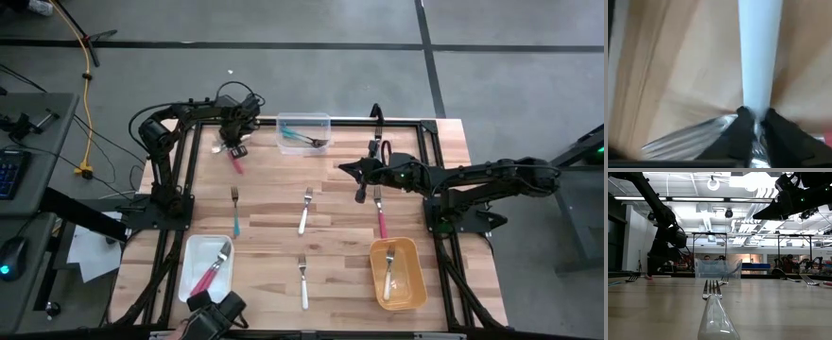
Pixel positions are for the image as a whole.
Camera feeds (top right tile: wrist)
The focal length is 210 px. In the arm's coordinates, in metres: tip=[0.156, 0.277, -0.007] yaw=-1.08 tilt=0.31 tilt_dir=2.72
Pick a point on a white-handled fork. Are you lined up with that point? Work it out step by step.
White-handled fork: at (760, 35)
Going straight down, the gripper lands at: (759, 118)
Error right in the image ≈ 0.000 m
Error up in the image ≈ 0.047 m
Image right, in the arm's axes = (cos(yaw), sin(yaw)) = (cos(-1.08), sin(-1.08)) = (0.471, -0.882)
Image up, in the arm's axes = (-sin(yaw), cos(yaw)) = (0.882, 0.471)
Move = error right × image right + error up × image up = 0.000 × (0.471, -0.882) + 0.047 × (0.882, 0.471) = (0.041, 0.022) m
Goal = tip + move = (0.156, 0.277) + (0.041, 0.022) = (0.197, 0.299) m
Distance to move = √(0.041² + 0.022²) = 0.047 m
Lined up (within 0.02 m)? 0.047 ≥ 0.02, so no
